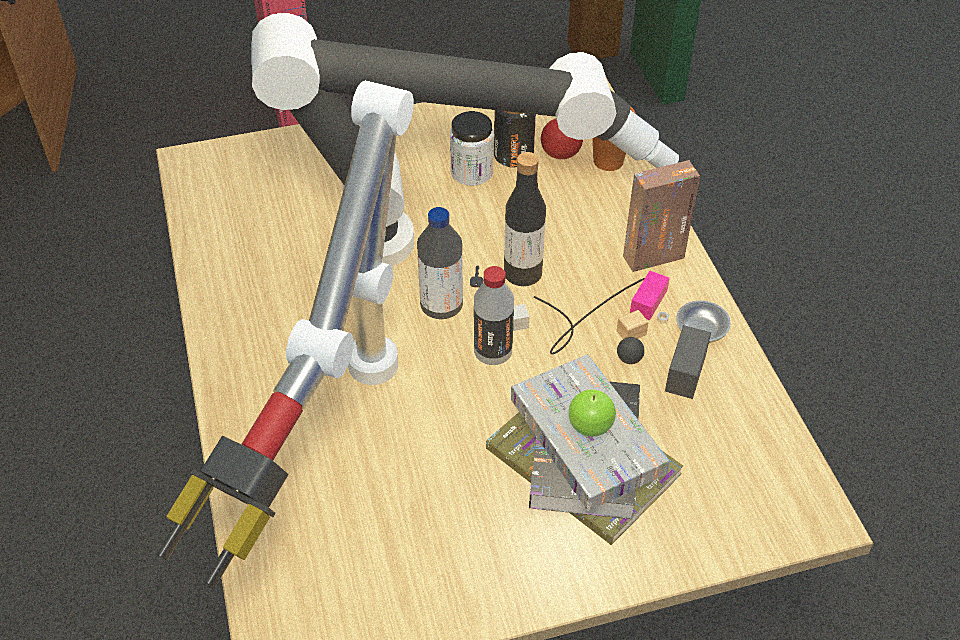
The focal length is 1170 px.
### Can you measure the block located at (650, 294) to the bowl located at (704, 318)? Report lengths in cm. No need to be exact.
Approx. 9 cm.

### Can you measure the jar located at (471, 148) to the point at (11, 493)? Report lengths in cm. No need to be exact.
Approx. 119 cm.

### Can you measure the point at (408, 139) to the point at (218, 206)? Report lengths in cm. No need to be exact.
Approx. 35 cm.

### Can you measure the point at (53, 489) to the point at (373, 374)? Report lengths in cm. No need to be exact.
Approx. 100 cm.

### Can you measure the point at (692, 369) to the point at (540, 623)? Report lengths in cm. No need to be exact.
Approx. 42 cm.

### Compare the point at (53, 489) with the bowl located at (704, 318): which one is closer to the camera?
The bowl located at (704, 318).

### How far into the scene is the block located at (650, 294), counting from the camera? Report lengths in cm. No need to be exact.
Approx. 175 cm.

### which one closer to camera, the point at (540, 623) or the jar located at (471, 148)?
The point at (540, 623).

